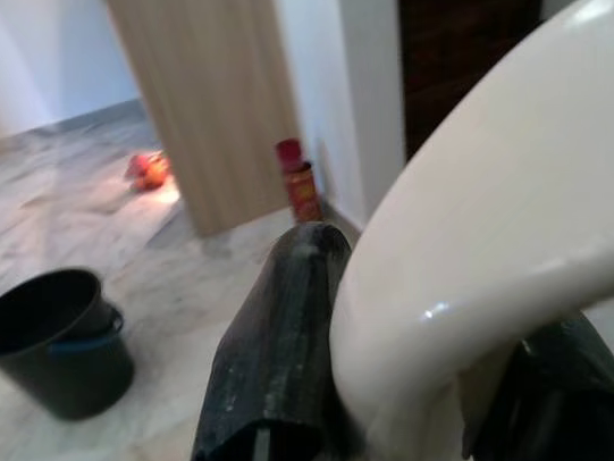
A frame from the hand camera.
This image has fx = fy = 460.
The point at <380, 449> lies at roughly 66 mm from the camera.
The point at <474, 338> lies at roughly 67 mm from the camera.
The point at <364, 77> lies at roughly 1043 mm from the camera.
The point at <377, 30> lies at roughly 998 mm from the camera.
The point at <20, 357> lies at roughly 895 mm from the camera.
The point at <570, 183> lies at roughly 60 mm from the camera.
